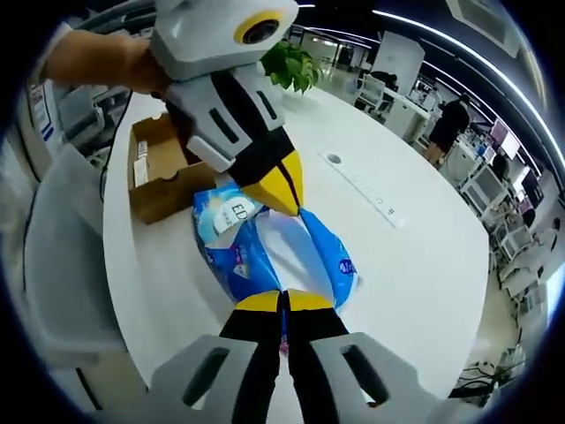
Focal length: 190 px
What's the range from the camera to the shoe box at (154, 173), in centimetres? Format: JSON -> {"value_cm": 35.6}
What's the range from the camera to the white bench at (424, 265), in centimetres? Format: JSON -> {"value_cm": 32.0}
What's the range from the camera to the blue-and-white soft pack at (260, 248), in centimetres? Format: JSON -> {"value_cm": 14.2}
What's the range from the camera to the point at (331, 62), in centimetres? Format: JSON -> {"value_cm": 443.1}
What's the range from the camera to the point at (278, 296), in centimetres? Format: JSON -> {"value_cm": 10.0}
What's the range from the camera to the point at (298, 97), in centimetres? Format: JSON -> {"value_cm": 83.0}
